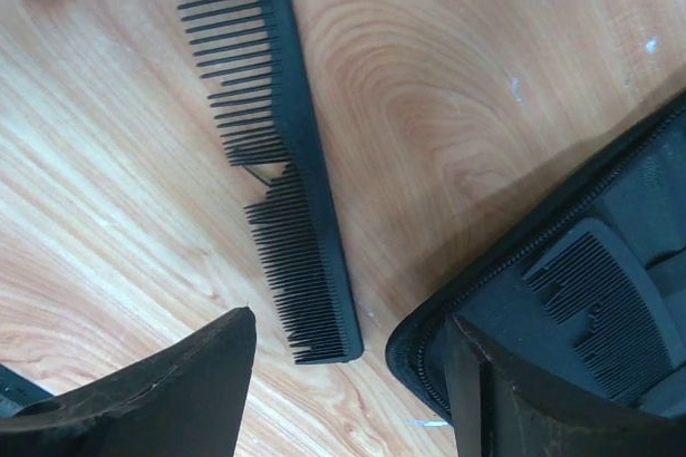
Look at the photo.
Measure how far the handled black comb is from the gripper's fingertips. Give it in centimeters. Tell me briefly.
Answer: The distance from the fingertips to the handled black comb is 8.6 centimeters.
